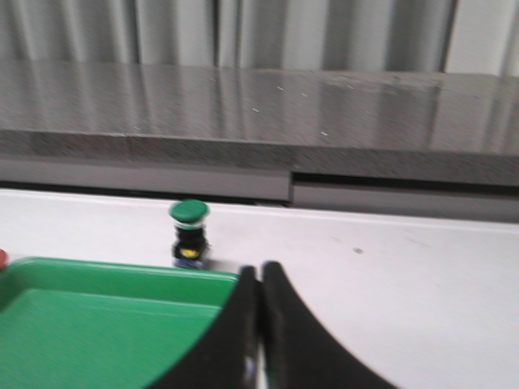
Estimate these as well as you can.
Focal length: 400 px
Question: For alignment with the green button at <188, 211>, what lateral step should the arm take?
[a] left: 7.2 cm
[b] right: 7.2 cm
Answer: [a] left: 7.2 cm

